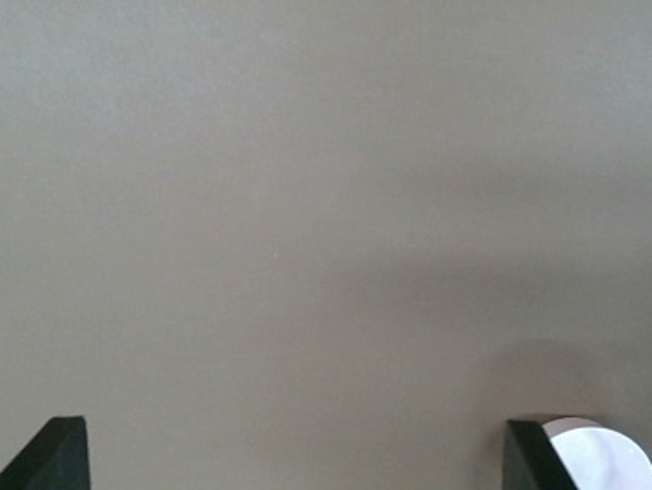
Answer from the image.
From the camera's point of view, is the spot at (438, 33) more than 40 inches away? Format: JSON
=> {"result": false}
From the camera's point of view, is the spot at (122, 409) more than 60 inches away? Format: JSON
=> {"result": false}
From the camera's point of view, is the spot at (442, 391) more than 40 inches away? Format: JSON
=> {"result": false}
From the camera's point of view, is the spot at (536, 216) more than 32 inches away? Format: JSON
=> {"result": false}
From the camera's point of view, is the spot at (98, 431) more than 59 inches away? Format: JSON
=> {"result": false}
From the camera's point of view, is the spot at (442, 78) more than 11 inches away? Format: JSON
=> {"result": true}
